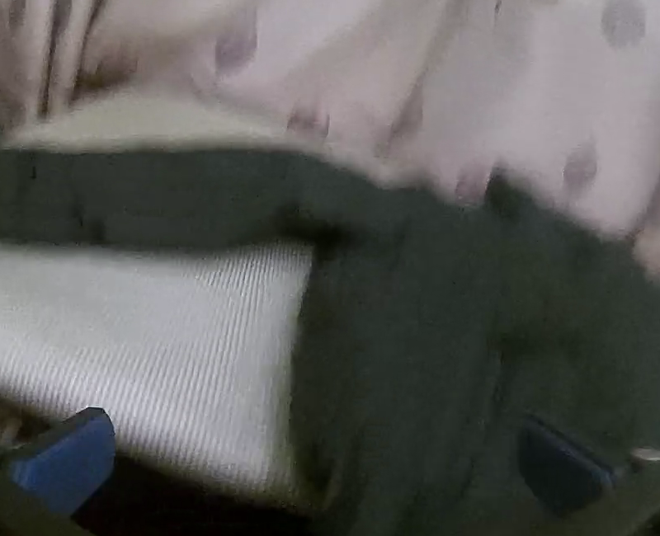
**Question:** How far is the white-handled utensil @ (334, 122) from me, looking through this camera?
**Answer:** This image doesn't seem to have a white-handled utensil in it.

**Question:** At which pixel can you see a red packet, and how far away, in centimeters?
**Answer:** I can't find the red packet in this picture.

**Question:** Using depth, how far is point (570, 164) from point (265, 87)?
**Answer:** About 45.6 cm

